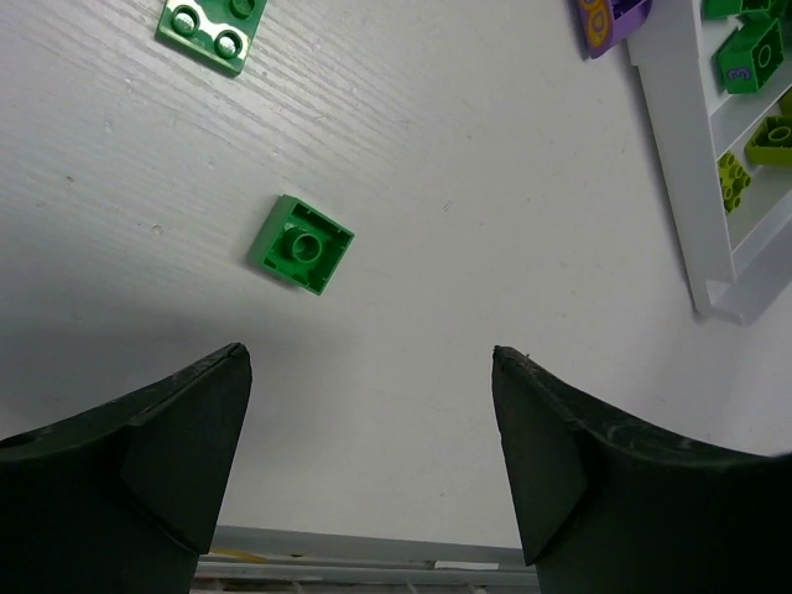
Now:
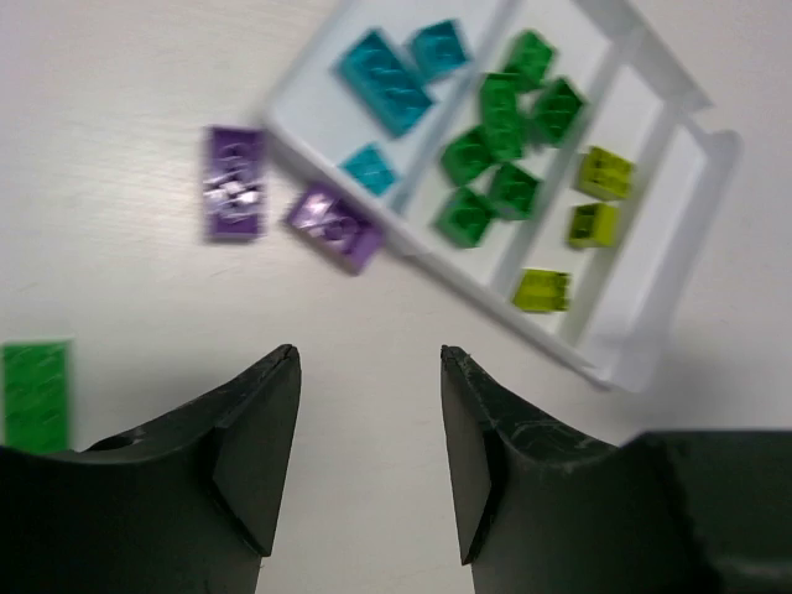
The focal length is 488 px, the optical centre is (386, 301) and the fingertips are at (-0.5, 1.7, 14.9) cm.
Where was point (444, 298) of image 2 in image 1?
[638, 143]
